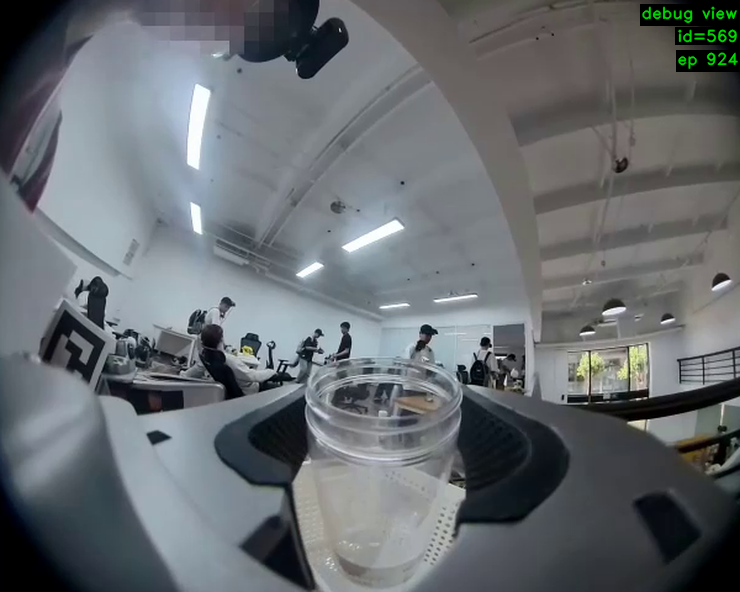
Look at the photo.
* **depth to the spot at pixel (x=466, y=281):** 5.39 meters
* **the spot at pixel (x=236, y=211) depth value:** 3.51 meters
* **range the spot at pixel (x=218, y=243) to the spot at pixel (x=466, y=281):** 7.15 meters
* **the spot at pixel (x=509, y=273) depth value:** 4.38 meters
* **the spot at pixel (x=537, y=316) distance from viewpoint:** 2.85 meters
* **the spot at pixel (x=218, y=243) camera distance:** 4.11 meters
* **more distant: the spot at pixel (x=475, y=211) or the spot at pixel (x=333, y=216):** the spot at pixel (x=333, y=216)
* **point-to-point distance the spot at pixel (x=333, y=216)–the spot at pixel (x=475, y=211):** 2.77 meters
